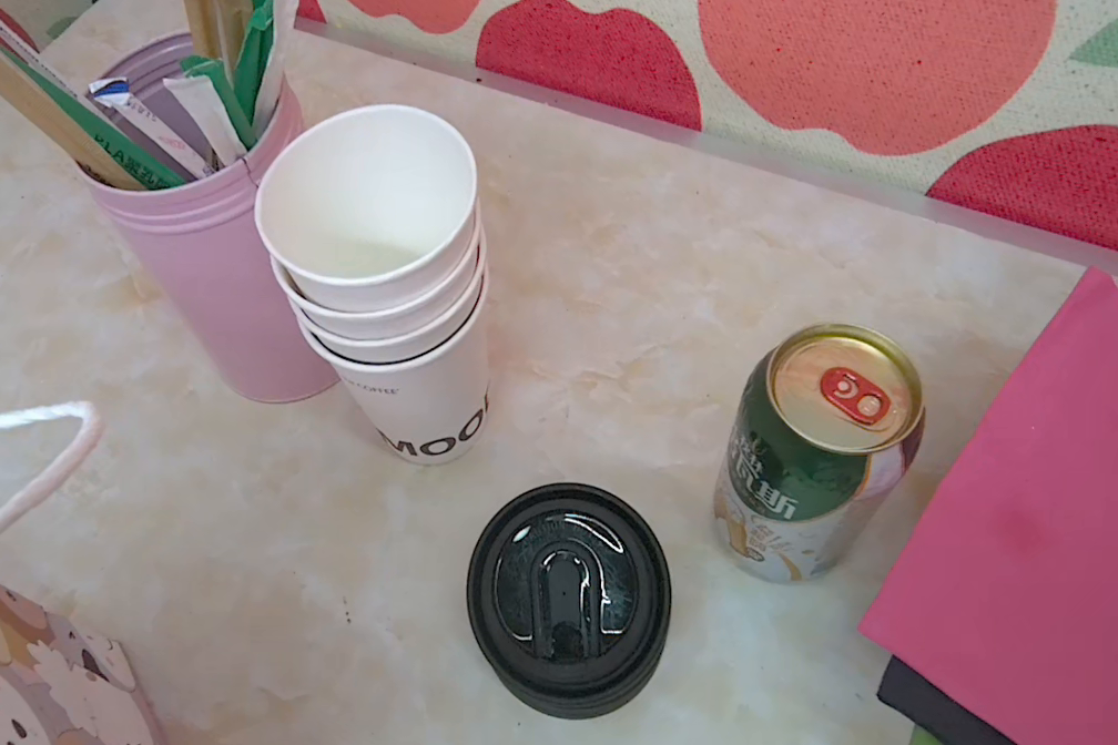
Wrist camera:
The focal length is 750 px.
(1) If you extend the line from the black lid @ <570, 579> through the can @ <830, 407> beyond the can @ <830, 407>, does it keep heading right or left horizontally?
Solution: Right.
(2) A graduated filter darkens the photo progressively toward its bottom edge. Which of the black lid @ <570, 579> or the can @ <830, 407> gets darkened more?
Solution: The black lid.
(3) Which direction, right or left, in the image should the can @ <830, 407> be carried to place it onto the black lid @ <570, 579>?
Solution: Left.
